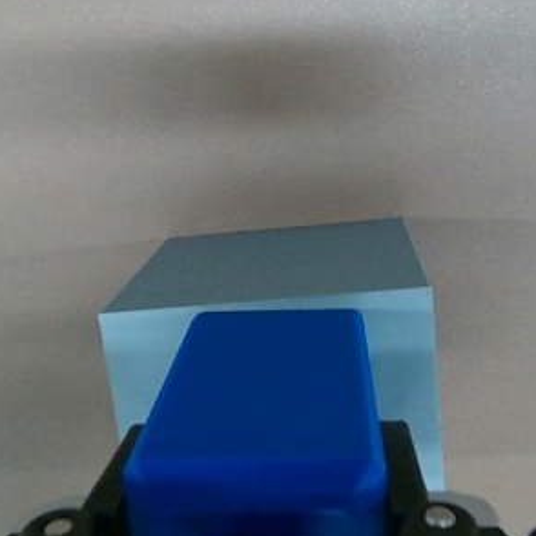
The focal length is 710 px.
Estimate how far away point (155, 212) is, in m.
0.262
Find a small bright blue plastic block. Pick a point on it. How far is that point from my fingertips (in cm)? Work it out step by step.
Where the fingertips would meet: pixel (274, 439), depth ≈ 15.5 cm
Small bright blue plastic block: pixel (256, 474), depth ≈ 12.2 cm
Forward = object depth − fingertip depth = 12.2 − 15.5 = -3.3 cm
Right of the fingertips ≈ -0.1 cm
Down from the fingertips ≈ -0.5 cm
Distance = √(forward² + right² + down²) = √((-3.3)² + (-0.1)² + (-0.5)²) = 3.3 cm
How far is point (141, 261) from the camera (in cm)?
26.6
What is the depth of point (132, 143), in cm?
25.8
